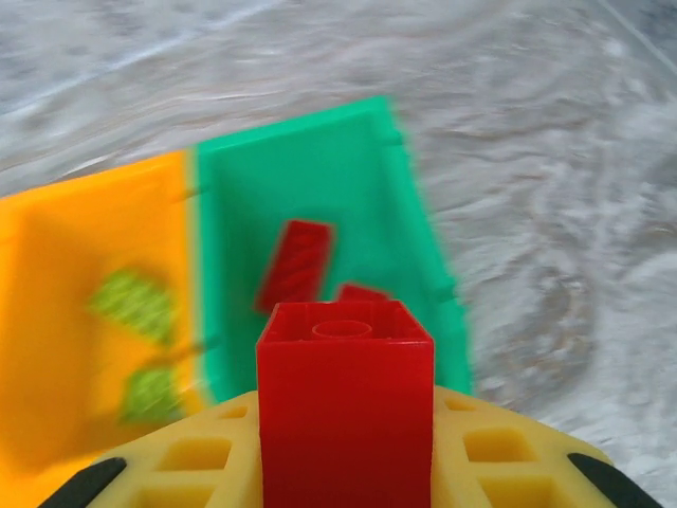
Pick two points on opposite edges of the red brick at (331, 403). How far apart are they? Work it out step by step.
Actual size ~ 2.5 cm
Edge pixels: (259, 403), (433, 403)
Size in pixels = 433 - 259 = 174 px
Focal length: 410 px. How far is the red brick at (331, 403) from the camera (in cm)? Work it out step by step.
Distance = focal length * actual size / size in pixels = 410 * 2.5 / 174 = 5.9 cm
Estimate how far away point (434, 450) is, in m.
0.07
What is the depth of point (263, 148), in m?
0.24
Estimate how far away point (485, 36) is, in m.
0.35
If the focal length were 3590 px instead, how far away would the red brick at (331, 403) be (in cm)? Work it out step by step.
Distance = focal length * actual size / size in pixels = 3590 * 2.5 / 174 = 51.6 cm
